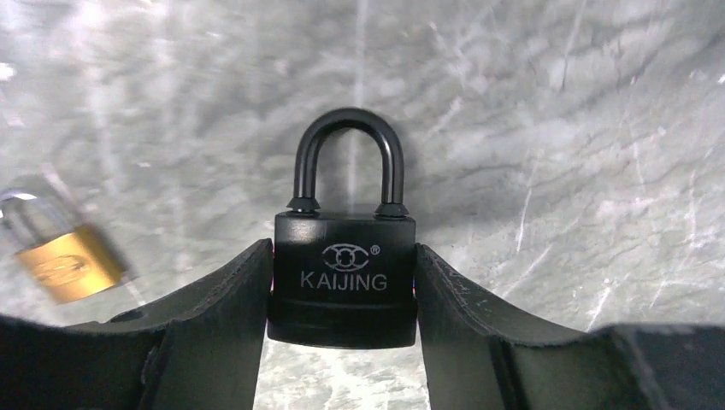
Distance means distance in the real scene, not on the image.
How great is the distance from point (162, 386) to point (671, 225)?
197 millimetres

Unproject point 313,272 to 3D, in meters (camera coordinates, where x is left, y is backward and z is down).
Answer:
(0.018, -0.134, 0.024)

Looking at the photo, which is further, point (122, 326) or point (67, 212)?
point (67, 212)

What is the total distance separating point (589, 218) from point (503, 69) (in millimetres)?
77

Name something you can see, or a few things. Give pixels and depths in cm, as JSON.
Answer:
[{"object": "black padlock", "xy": [344, 273], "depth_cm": 13.3}]

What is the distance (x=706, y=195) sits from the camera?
0.503 ft

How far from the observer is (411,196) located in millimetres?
159

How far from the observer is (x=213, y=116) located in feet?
0.483

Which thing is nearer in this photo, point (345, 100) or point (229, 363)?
point (229, 363)

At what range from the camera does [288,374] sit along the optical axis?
0.211 metres

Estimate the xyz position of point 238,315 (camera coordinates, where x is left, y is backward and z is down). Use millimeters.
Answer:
(33, -97, 29)

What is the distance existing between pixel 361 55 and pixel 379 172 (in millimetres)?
46

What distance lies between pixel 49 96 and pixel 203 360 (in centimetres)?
13.9

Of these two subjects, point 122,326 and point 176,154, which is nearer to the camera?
point 122,326

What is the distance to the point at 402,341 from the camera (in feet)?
0.456

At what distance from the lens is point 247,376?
0.106 meters

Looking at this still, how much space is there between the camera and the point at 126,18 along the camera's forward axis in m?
0.133

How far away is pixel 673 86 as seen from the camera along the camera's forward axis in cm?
13.5
